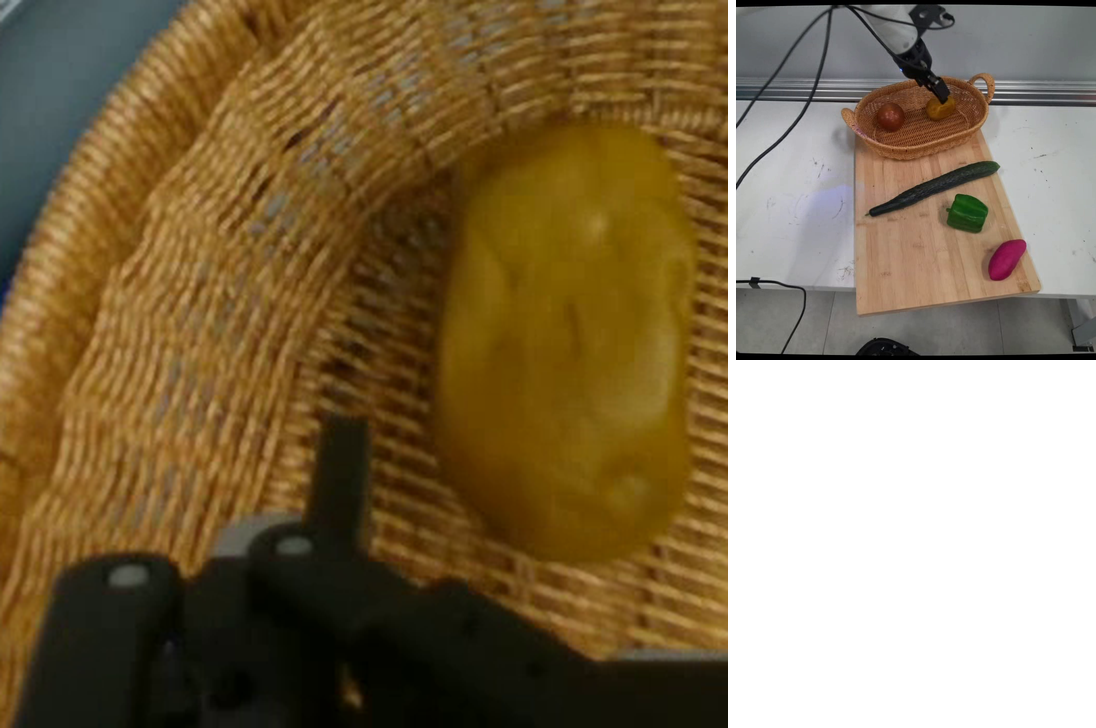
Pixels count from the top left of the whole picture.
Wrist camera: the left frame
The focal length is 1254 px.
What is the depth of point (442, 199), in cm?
29.9
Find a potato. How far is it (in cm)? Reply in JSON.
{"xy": [568, 331], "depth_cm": 24.4}
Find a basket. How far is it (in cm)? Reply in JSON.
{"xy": [186, 250], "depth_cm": 26.8}
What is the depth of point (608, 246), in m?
0.249
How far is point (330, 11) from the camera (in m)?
0.265
